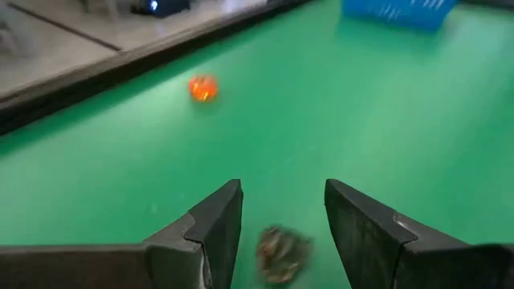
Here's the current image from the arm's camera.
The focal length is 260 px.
EE vertical move in image to aim at the dark trinket: Down.
